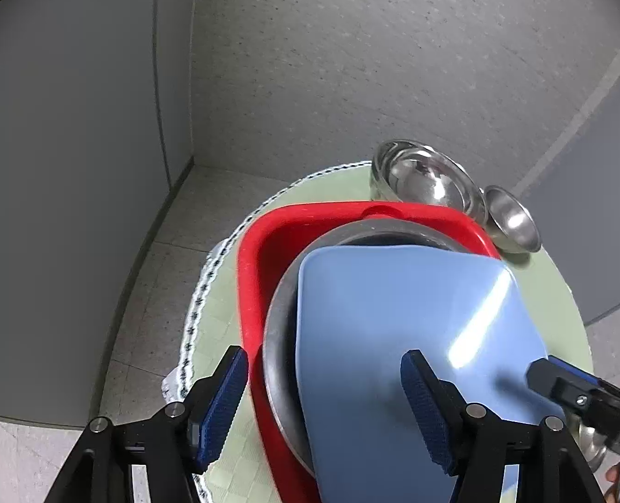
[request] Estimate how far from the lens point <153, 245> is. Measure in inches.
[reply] 47.0 in
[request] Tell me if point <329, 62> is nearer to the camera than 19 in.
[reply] no
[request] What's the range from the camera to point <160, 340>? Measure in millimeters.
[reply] 999 mm
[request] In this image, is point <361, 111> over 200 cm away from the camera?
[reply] no
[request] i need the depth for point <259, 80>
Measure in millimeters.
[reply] 1181 mm
